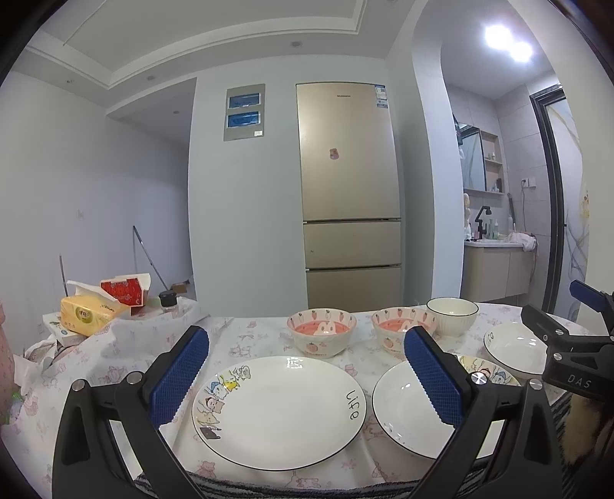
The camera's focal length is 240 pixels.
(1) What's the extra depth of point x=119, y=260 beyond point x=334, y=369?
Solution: The extra depth of point x=119, y=260 over point x=334, y=369 is 70.3 in.
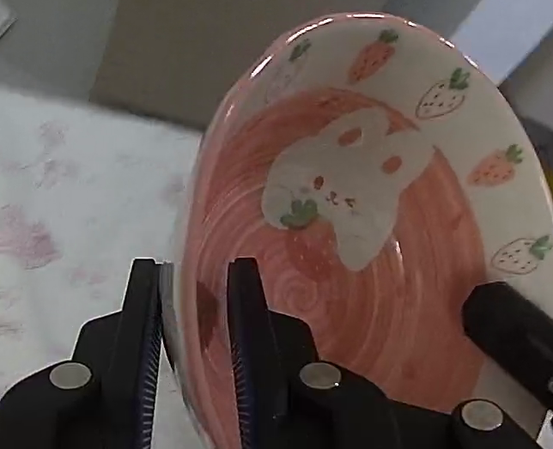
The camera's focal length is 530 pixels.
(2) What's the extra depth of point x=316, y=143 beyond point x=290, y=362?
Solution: The extra depth of point x=316, y=143 over point x=290, y=362 is 2.3 in.
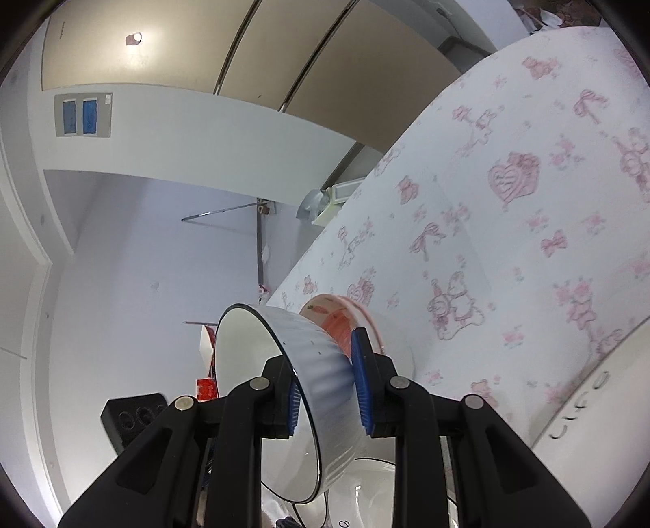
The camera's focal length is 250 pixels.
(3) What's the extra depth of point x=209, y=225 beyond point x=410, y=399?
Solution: The extra depth of point x=209, y=225 over point x=410, y=399 is 108.1 in.
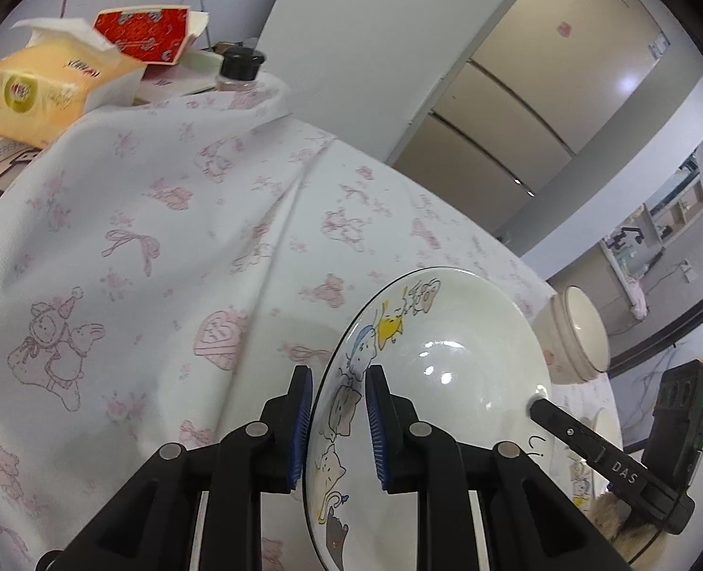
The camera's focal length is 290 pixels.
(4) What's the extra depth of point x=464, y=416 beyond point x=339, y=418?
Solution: The extra depth of point x=464, y=416 over point x=339, y=418 is 2.5 in.
